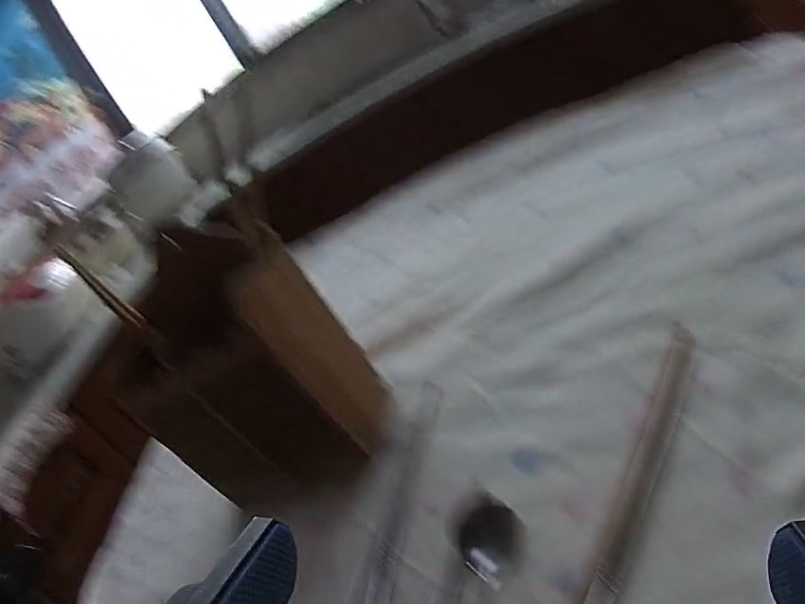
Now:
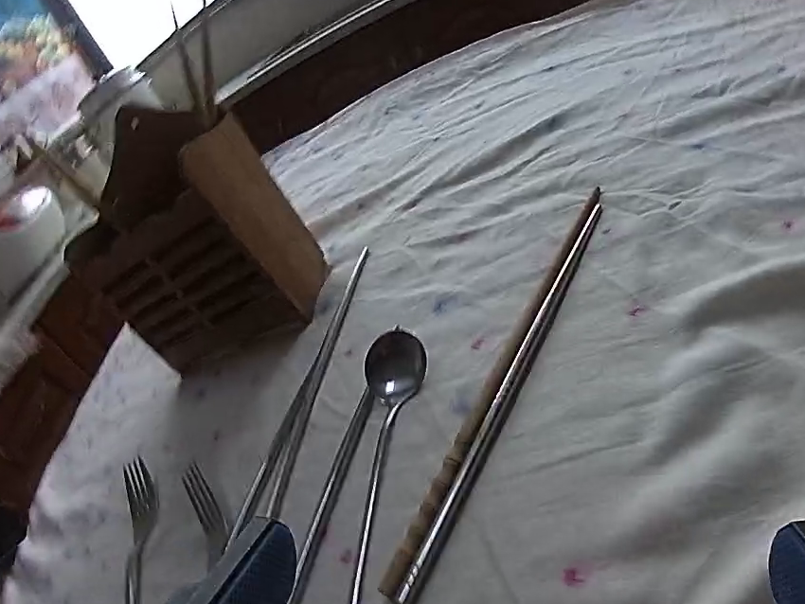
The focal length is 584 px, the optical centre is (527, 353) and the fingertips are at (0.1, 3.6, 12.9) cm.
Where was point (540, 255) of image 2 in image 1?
[626, 406]
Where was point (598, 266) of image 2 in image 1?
[692, 424]
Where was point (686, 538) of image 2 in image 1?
out of view
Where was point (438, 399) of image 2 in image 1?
[535, 574]
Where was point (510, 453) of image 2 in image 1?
out of view
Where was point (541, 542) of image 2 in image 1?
out of view
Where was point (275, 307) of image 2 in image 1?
[334, 443]
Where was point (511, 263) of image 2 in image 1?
[596, 414]
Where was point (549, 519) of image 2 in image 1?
out of view
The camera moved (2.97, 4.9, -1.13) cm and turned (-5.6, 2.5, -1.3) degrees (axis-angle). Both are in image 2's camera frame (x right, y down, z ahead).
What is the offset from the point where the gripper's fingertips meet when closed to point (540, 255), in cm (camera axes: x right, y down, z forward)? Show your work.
In image 1: (626, 406)
Lens distortion: small
Without the rotation = (626, 406) rotated by (5.6, -2.5, 1.3) degrees = (599, 351)
Parallax in y = 351 - 255 = 96 px
Pixels from centre = 351 - 353 = -2 px
Depth = (focal length · move down - pixels from centre · move ahead) / parallax = (584 · 4.9 - (-2) · (-1.13)) / 96 = (2861.6 - 2.26) / 96 = 2859.34 / 96 = 29.8 cm
Right of the camera = (x - centre x) · depth / focal length = (540 - 527) · 29.8 / 584 = 0.7 cm
Down from the camera = (y - centre y) · depth / focal length = (255 - 353) · 29.8 / 584 = -5.0 cm
From the fingertips = (right, down, depth) - fingertips = (0.7, -5.0, 29.8) - (0.1, 3.6, 12.9) = (0.6, -8.6, 16.9) cm
Would closing now pinch that exact spot? no
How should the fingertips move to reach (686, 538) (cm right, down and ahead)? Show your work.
In image 1: out of view, so can't triangulate
Depth ≈ 16.5 cm
Right of the camera ≈ 4.8 cm
Down from the camera ≈ 5.6 cm
From the fingertips = (right, down, depth) - fingertips = (4.8, 5.6, 16.5) - (0.1, 3.6, 12.9) = (4.7, 2.0, 3.6) cm
Would closing now pinch that exact spot? no
